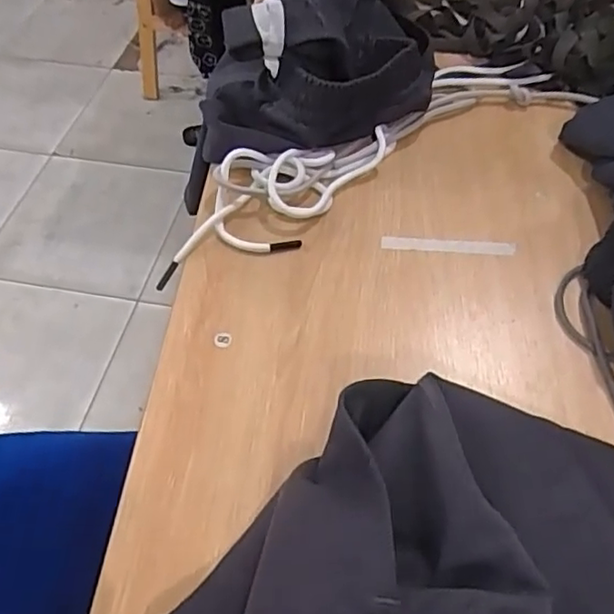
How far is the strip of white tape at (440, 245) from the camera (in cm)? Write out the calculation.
Endpoints: (381, 243), (515, 250)
Real size ≈ 10.1 cm
Apparent size = √((515 − 381)² + (250 − 243)²) = 134 px
Focal length ≈ 600 px
Distance = focal length × real size / apparent size = 600 × 10.1 / 134 = 45.2 cm
